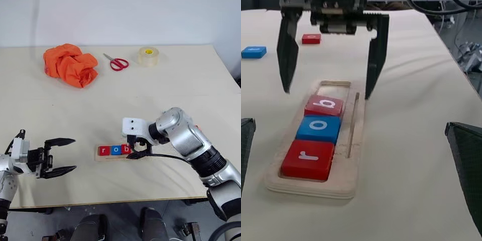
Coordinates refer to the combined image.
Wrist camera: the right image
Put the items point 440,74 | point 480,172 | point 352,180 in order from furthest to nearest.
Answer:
point 440,74, point 352,180, point 480,172

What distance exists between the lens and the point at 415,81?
0.33 m

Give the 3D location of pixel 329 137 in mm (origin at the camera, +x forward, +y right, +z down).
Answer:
(205, -23, 13)

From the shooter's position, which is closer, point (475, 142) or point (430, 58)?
point (475, 142)

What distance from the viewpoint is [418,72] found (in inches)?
13.94

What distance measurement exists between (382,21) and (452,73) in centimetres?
14.8

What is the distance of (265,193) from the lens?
171 millimetres

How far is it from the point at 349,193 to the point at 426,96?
158 mm

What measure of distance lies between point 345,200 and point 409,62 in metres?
0.26

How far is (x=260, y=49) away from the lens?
0.39 m

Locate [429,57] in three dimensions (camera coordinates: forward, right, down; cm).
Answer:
(40.5, 9.5, -8.8)

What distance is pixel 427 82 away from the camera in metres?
0.33

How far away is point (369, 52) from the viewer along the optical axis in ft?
0.83

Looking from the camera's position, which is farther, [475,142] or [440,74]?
[440,74]

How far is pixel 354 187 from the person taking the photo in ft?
0.57

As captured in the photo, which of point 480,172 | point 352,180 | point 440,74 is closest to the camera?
point 480,172

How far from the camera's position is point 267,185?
0.561 feet

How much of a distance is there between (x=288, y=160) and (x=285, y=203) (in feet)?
0.09

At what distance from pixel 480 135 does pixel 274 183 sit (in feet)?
0.42

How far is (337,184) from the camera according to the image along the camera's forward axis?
17.1 centimetres

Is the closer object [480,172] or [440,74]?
[480,172]

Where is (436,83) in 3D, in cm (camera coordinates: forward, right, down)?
(32.6, 8.3, -4.1)

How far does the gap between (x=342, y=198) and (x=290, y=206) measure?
3.1cm
